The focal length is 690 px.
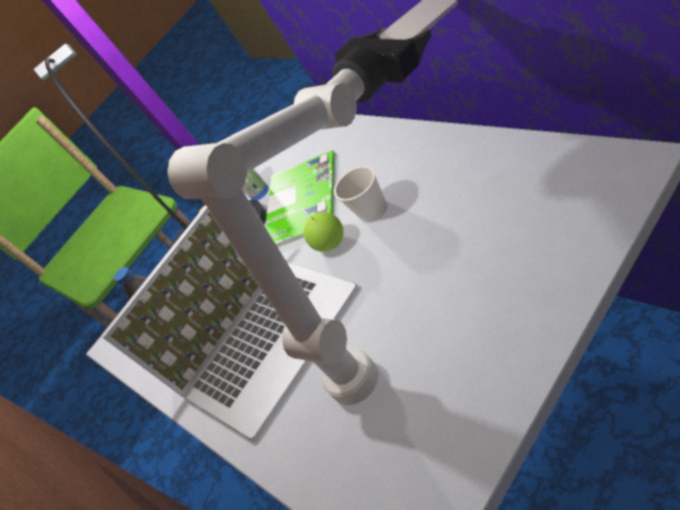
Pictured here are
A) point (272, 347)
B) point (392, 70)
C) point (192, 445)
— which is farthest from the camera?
point (192, 445)

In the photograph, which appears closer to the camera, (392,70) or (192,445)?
(392,70)

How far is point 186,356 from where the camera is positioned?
1210mm

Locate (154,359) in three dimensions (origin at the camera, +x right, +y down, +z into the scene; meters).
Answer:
(-0.318, 0.180, 1.172)

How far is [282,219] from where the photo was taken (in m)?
1.402

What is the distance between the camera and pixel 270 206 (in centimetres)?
145.2

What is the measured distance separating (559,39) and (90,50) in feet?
5.537

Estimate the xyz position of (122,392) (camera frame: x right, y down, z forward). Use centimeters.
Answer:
(-78.8, 49.9, 247.5)

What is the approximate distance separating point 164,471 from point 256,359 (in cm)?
114.2

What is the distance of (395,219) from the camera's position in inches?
49.06

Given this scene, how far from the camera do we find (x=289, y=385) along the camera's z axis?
3.630ft

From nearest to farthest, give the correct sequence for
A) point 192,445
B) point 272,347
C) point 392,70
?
1. point 392,70
2. point 272,347
3. point 192,445

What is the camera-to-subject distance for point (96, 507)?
101.1 cm

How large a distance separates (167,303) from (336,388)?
0.349 meters

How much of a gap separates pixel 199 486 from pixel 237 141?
1.469 metres

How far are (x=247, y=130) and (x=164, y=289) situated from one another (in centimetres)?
41.4

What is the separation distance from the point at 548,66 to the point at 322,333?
2.157 feet

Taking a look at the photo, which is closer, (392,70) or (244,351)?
(392,70)

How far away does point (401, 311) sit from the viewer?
1.101 metres

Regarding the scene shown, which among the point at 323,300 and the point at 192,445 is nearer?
the point at 323,300

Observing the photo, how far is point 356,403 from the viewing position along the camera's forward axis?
1024 mm

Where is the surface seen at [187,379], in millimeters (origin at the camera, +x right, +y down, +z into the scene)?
(-272, 222, 1217)

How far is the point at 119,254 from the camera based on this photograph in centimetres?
215.8
